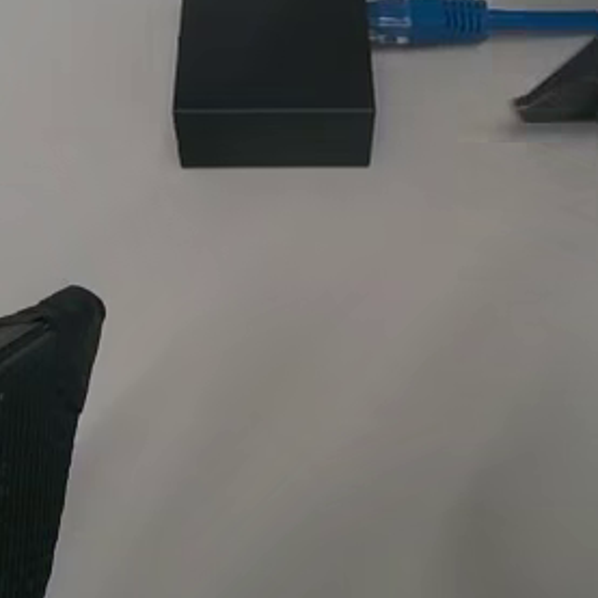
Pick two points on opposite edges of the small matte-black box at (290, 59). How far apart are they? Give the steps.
Physical size ~ 4.3 cm
Opposite edges: (178, 59), (370, 59)
Apparent size = 370 - 178 = 192 px
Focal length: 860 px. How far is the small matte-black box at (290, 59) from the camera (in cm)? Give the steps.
Distance = focal length * physical size / apparent size = 860 * 4.3 / 192 = 19.3 cm
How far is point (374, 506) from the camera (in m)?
0.155
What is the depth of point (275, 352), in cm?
17.2
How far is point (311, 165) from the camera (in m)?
0.200
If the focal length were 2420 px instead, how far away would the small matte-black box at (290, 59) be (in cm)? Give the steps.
Distance = focal length * physical size / apparent size = 2420 * 4.3 / 192 = 54.2 cm
